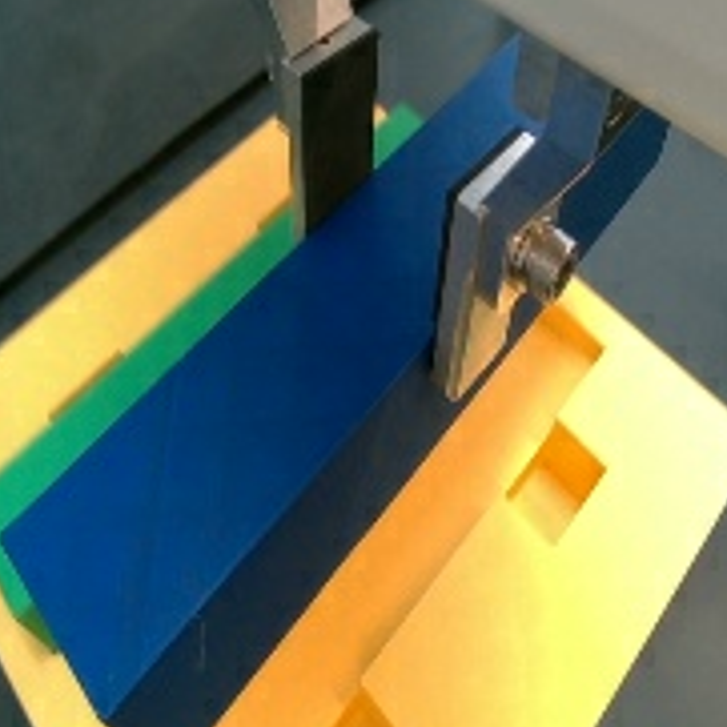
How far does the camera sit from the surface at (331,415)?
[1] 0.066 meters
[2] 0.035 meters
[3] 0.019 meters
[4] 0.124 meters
[4]

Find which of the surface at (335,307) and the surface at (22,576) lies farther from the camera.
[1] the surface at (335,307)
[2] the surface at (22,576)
[1]

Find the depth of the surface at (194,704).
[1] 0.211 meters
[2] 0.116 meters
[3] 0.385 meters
[2]

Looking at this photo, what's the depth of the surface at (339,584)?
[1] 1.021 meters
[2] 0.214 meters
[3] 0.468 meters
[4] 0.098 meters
[2]

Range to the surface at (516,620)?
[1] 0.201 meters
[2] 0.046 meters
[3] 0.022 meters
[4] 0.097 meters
[1]

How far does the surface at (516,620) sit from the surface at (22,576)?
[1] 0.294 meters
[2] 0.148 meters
[2]

